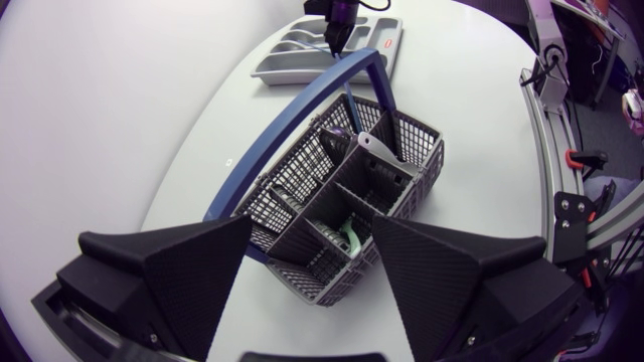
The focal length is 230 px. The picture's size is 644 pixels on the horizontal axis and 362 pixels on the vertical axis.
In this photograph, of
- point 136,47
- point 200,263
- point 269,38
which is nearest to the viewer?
point 200,263

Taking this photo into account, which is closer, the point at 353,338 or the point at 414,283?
the point at 414,283

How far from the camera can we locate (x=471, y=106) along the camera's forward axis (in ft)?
1.110

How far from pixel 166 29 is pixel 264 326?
800 millimetres

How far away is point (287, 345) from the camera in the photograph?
25.7 cm

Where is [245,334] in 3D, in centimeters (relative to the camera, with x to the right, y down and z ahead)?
(-11.0, 27.8, 28.4)

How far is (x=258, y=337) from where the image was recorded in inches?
10.85

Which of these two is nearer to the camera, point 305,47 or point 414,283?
point 414,283

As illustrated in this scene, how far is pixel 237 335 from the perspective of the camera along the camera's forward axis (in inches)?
11.24

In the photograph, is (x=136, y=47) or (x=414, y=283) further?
(x=136, y=47)

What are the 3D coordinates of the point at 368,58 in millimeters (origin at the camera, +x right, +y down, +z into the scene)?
(49, -93, 181)

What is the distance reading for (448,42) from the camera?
1.448ft

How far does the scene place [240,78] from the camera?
0.691m

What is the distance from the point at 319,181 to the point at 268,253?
13.2 cm

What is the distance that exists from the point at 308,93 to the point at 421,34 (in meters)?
0.528

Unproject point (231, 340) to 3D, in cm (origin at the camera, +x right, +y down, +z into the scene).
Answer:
(-13.6, 29.9, 28.3)

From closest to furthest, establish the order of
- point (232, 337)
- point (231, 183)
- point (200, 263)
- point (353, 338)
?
point (200, 263), point (231, 183), point (353, 338), point (232, 337)

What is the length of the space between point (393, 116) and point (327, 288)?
0.671 ft

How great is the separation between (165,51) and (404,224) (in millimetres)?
758

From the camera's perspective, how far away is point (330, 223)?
0.283 metres

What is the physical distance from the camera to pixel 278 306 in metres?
0.296

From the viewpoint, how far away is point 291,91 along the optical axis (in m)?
0.544

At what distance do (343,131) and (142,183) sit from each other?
606 millimetres
